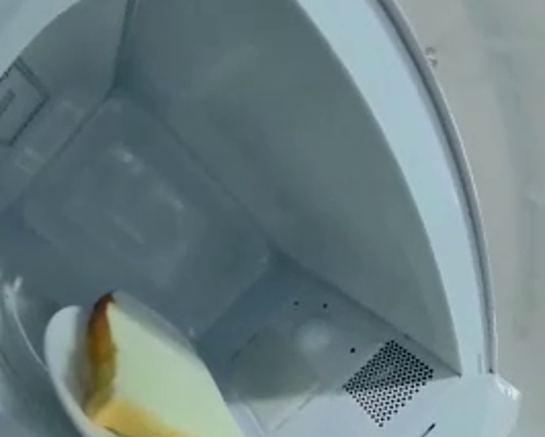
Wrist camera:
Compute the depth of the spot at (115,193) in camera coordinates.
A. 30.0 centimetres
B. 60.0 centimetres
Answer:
A. 30.0 centimetres
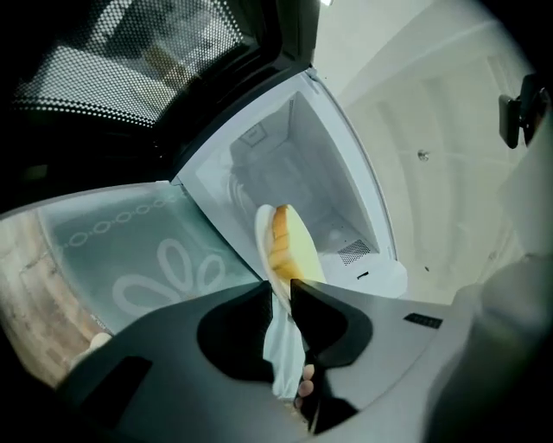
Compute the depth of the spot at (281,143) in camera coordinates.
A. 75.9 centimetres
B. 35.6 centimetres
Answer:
B. 35.6 centimetres
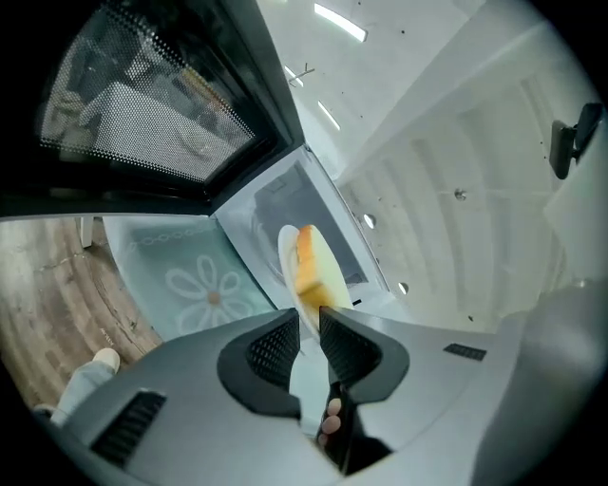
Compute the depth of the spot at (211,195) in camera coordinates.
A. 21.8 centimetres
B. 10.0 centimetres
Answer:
A. 21.8 centimetres
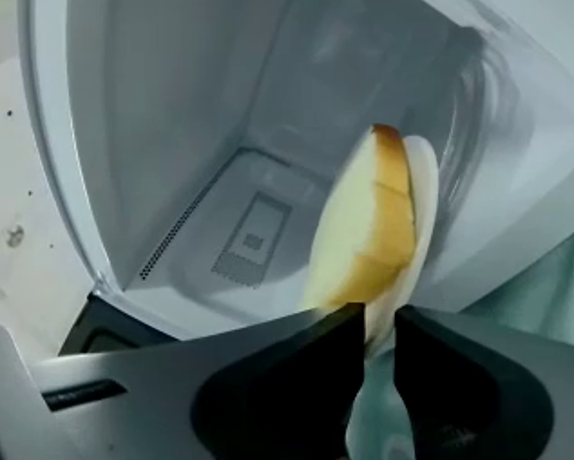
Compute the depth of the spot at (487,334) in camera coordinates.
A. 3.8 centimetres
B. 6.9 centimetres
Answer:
B. 6.9 centimetres
